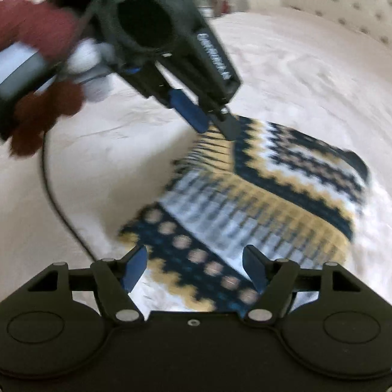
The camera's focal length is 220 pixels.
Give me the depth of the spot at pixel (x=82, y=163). The depth is 255 millimetres.
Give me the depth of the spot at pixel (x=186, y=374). The depth is 36 millimetres.
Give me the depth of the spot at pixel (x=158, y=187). The depth is 230 millimetres.
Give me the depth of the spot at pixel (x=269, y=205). The depth is 186 millimetres.
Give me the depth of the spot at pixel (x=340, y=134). The depth is 302 millimetres.
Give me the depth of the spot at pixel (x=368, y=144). The depth is 289 millimetres.
